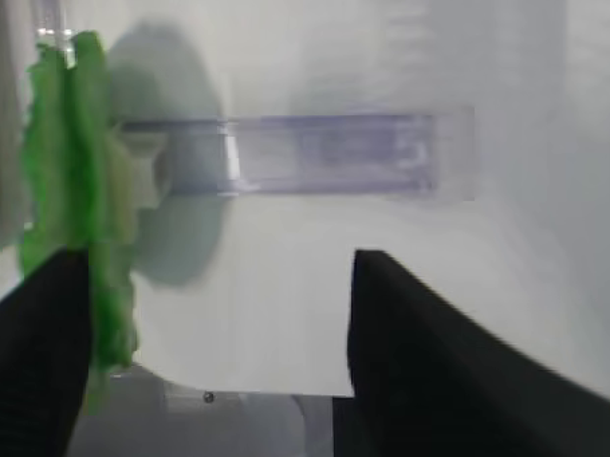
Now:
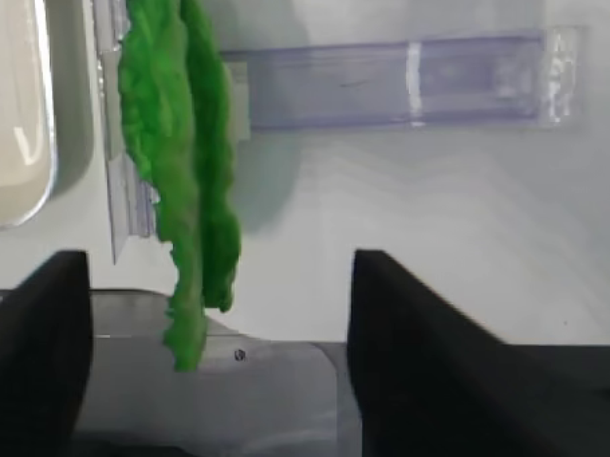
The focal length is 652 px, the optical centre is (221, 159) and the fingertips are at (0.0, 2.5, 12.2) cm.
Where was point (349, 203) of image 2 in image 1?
[263, 261]
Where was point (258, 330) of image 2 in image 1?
[186, 378]
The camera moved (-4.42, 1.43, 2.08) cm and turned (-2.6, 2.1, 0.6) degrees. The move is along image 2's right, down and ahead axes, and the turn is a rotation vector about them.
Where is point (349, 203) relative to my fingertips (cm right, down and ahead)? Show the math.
In image 1: (263, 261)
Lens distortion: small
Without the rotation = (263, 261) rotated by (2.6, -2.1, -0.6) degrees = (240, 230)
Disparity in x = 240 - 349 = -109 px
Pixels from centre = 240 - 221 = 19 px
Depth = (focal length * move right - pixels from centre * move ahead) / disparity = (652 * (-4.42) - 19 * 2.08) / (-109) = (-2881.84 - 39.52) / (-109) = -2921.36 / (-109) = 26.8 cm
Right of the camera = (x - centre x) * depth / focal length = (349 - 221) * 26.8 / 652 = 5.3 cm
Down from the camera = (y - centre y) * depth / focal length = (203 - 159) * 26.8 / 652 = 1.8 cm
From the fingertips = (right, down, depth) - fingertips = (5.3, 1.8, 26.8) - (0.0, 2.5, 12.2) = (5.3, -0.7, 14.6) cm
Would the fingertips close on that exact spot? no
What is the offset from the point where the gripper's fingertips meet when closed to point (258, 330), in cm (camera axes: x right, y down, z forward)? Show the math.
In image 1: (186, 378)
Lens distortion: small
Without the rotation = (186, 378) rotated by (2.6, -2.1, -0.6) degrees = (165, 347)
Disparity in x = 165 - 258 = -93 px
Pixels from centre = 165 - 221 = -56 px
Depth = (focal length * move right - pixels from centre * move ahead) / disparity = (652 * (-4.42) - (-56) * 2.08) / (-93) = (-2881.84 - (-116.48)) / (-93) = -2765.36 / (-93) = 29.7 cm
Right of the camera = (x - centre x) * depth / focal length = (258 - 221) * 29.7 / 652 = 1.7 cm
Down from the camera = (y - centre y) * depth / focal length = (330 - 159) * 29.7 / 652 = 7.8 cm
From the fingertips = (right, down, depth) - fingertips = (1.7, 7.8, 29.7) - (0.0, 2.5, 12.2) = (1.7, 5.3, 17.5) cm
Would the fingertips close on that exact spot? no
